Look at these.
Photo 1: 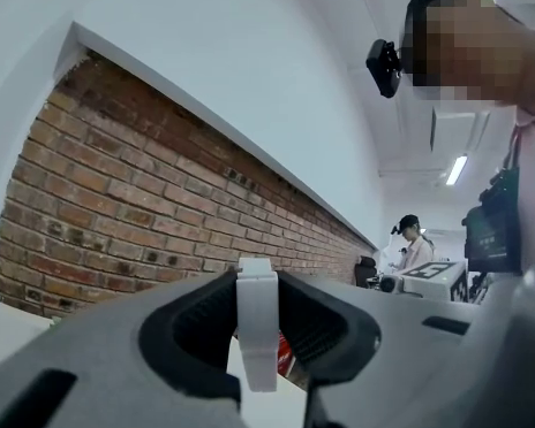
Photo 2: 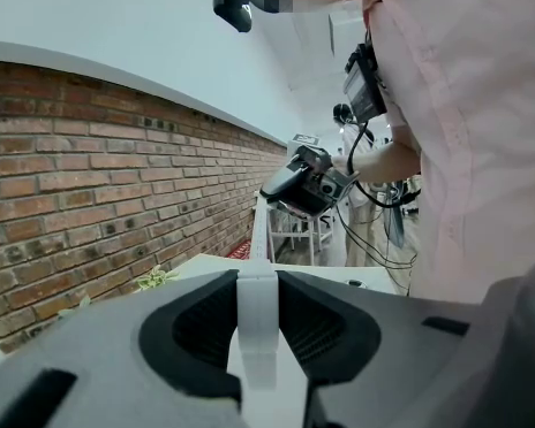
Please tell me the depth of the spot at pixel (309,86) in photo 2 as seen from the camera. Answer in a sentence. Along the camera's viewing axis, the spot at pixel (309,86) in photo 2 is 3.055 m out.
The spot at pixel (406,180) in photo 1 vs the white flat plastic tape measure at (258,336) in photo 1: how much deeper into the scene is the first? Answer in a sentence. The additional distance from the camera to the spot at pixel (406,180) in photo 1, beyond the white flat plastic tape measure at (258,336) in photo 1, is 2.824 m.
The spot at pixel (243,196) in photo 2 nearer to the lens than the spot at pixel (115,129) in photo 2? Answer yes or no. No.
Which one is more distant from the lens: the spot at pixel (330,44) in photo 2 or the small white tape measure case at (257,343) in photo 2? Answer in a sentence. Of the pair the spot at pixel (330,44) in photo 2 and the small white tape measure case at (257,343) in photo 2, the one farther out is the spot at pixel (330,44) in photo 2.
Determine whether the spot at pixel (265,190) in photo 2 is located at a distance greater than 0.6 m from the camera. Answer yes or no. No.
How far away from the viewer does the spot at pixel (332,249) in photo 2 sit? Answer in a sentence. The spot at pixel (332,249) in photo 2 is at a depth of 2.322 m.
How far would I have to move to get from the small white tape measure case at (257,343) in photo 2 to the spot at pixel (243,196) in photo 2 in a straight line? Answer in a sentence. The distance of the small white tape measure case at (257,343) in photo 2 from the spot at pixel (243,196) in photo 2 is about 1.314 m.
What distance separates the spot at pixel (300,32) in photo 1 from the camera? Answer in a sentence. The z-distance from the camera to the spot at pixel (300,32) in photo 1 is 0.762 m.
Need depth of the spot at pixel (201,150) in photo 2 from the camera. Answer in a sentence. The picture puts the spot at pixel (201,150) in photo 2 at a depth of 0.905 m.
